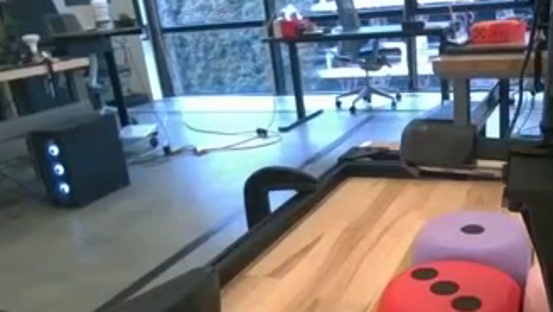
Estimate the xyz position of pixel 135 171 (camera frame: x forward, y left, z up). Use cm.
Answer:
(432.9, 102.2, -12.2)

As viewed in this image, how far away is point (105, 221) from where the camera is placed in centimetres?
335.6

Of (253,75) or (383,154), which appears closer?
(383,154)

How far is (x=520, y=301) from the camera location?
0.958 feet

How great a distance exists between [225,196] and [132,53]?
285.0 cm

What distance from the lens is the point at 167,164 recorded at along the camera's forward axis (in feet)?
14.314

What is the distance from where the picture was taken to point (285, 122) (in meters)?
4.995

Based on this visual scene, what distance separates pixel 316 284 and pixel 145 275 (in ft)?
7.219

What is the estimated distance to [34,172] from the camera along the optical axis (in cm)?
409.9

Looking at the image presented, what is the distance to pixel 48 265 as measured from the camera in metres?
2.851

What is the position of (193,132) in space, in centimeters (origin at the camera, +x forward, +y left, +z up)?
(501.2, 70.0, 19.7)

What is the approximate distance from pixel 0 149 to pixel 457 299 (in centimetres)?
419.8

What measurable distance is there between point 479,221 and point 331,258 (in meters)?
0.196

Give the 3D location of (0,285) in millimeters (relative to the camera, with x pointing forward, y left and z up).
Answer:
(2714, 1239, -601)

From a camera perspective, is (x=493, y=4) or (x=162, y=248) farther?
(x=493, y=4)

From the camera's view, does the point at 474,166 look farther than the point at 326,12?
No

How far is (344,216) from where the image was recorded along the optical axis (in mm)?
645

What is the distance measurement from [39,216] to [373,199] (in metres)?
3.296

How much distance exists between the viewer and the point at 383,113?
471.3cm

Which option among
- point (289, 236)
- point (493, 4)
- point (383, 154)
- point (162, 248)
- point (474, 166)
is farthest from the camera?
point (493, 4)

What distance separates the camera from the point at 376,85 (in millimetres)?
4825

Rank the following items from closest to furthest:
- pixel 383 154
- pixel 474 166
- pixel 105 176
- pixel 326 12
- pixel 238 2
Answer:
pixel 474 166, pixel 383 154, pixel 105 176, pixel 326 12, pixel 238 2

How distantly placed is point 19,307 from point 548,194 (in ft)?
8.535
